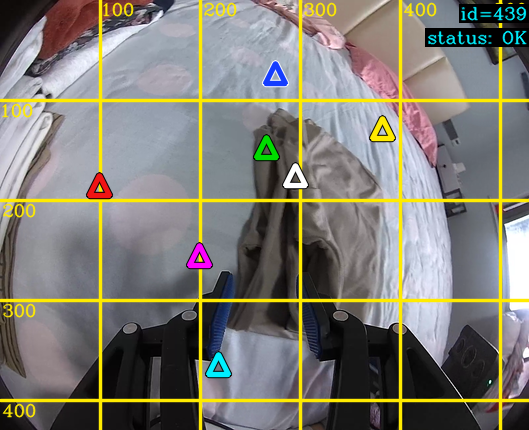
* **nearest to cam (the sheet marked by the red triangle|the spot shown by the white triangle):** The sheet marked by the red triangle.
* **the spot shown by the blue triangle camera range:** 0.299 meters.
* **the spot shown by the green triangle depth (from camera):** 0.218 meters.
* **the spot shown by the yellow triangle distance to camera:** 0.499 meters.
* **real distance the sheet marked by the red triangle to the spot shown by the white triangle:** 0.185 meters.
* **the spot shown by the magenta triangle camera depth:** 0.165 meters.
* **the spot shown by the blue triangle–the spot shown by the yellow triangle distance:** 0.396 meters.
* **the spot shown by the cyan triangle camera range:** 0.149 meters.
